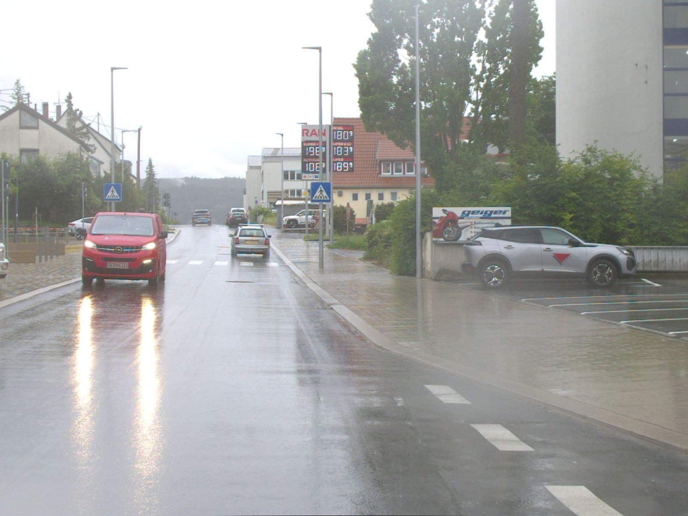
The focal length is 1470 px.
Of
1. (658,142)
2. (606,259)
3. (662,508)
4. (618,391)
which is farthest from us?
(658,142)

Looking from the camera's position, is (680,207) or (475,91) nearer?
(680,207)

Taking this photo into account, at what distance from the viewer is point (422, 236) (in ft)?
145

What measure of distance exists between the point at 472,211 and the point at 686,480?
1264 inches

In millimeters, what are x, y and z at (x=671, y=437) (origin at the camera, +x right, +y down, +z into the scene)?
(2488, 1358, 11205)

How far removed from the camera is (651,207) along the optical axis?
41.0m

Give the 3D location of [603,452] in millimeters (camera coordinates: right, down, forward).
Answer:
(1834, 1364, 10419)

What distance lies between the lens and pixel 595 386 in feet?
47.8

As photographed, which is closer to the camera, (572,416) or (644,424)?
(644,424)

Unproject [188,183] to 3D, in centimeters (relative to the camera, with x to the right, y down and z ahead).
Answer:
(-662, -315, 6266)

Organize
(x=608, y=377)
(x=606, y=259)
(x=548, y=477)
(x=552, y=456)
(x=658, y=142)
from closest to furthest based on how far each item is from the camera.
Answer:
(x=548, y=477), (x=552, y=456), (x=608, y=377), (x=606, y=259), (x=658, y=142)

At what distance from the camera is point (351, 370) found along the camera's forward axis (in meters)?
52.8

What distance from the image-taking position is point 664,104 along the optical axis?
49.6 m

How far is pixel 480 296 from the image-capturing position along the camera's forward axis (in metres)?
41.3

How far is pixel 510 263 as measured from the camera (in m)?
35.5

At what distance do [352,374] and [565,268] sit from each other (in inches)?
737

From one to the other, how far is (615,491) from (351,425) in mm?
44213

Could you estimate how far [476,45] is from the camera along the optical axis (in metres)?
55.2

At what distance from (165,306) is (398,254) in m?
19.0

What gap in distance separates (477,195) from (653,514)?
39.5m

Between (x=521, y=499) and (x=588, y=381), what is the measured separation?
688cm

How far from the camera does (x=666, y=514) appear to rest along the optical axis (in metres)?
8.06

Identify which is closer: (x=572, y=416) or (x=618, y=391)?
(x=572, y=416)
